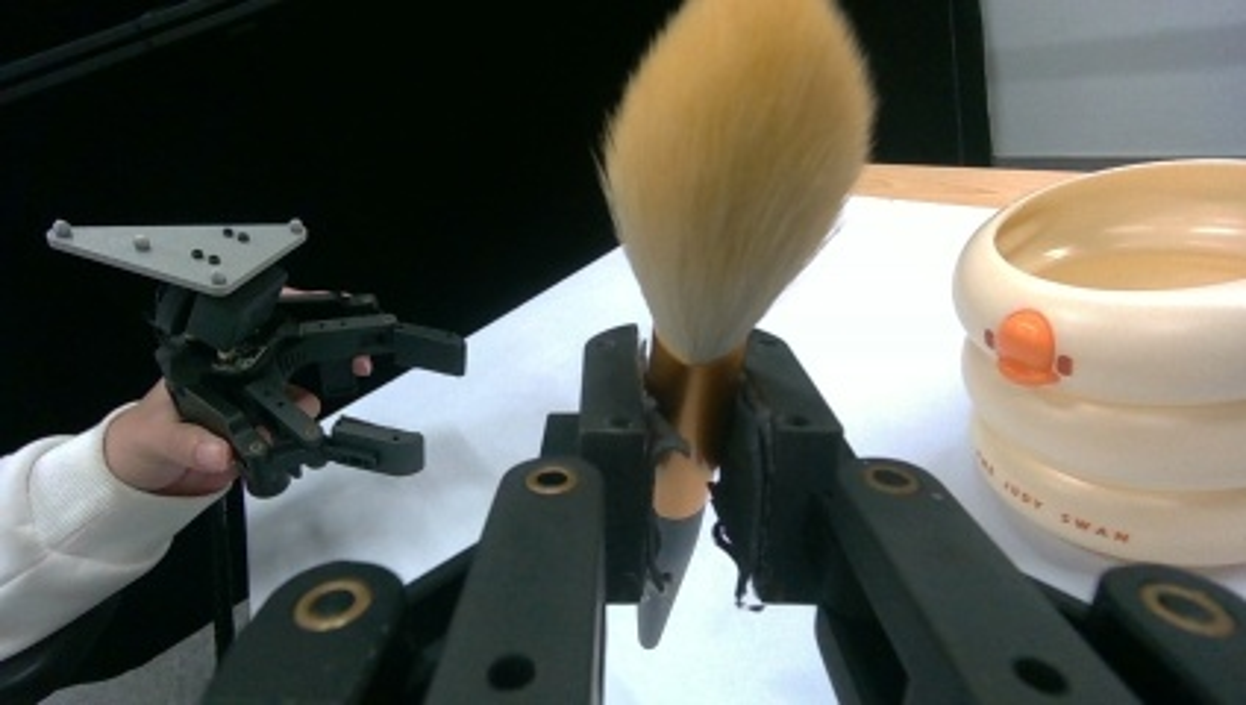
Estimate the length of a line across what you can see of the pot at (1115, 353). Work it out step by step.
True size ≈ 12.7 cm
Edge pixels: (1099, 171), (1099, 553)
Size in the image = 553 - 171 = 382 px
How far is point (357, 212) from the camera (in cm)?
101.8
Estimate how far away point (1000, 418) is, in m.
0.208
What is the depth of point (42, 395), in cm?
87.0
